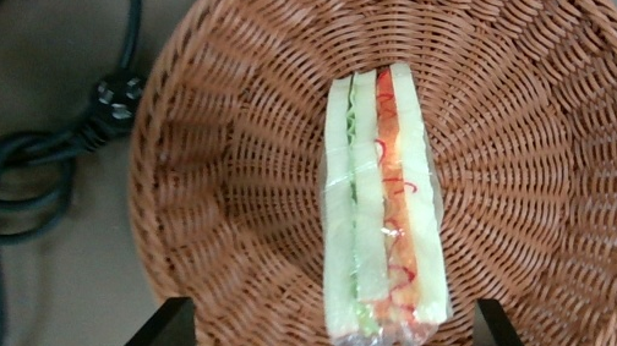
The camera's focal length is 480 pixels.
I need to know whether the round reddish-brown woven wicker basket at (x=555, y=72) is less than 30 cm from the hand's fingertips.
Yes.
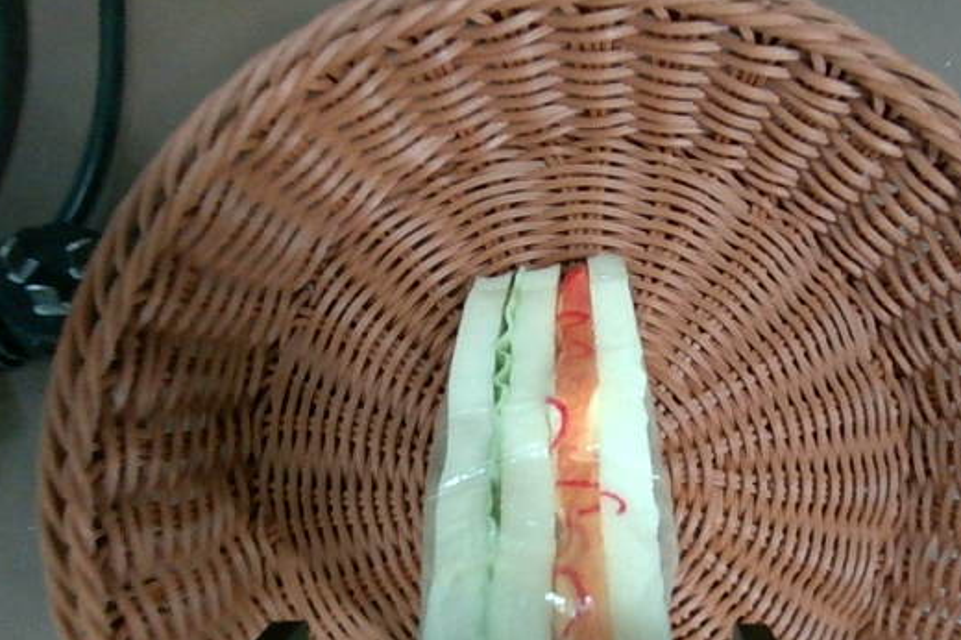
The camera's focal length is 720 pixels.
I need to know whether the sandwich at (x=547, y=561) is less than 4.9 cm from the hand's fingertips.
Yes.
